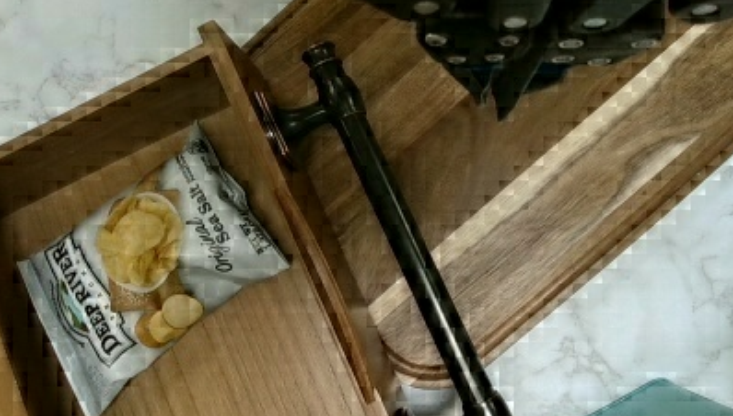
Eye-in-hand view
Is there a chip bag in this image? Yes.
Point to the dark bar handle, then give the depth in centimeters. <389, 229>, 36.5 cm
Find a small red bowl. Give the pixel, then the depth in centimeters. The camera can't see the small red bowl from here.
